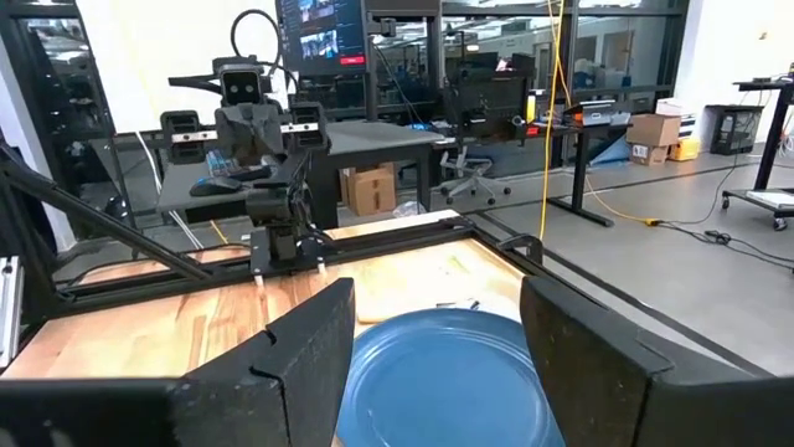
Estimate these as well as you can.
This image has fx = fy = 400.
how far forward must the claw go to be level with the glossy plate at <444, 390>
24.3 centimeters
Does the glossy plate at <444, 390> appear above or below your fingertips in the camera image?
below
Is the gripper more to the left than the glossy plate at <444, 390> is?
yes
